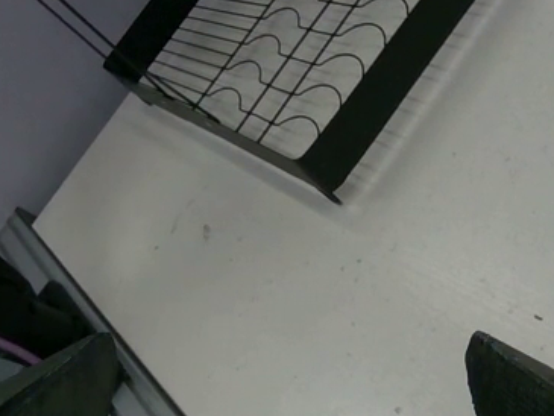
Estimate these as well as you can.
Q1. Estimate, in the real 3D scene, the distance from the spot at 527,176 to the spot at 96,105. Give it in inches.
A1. 24.5 inches

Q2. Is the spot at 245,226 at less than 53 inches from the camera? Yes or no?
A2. yes

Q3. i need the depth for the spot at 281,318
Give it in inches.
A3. 19.1 inches

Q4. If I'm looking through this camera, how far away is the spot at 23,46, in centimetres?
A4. 77.0 centimetres

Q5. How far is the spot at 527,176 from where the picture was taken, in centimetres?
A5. 42.0 centimetres

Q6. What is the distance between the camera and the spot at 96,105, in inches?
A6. 33.5 inches

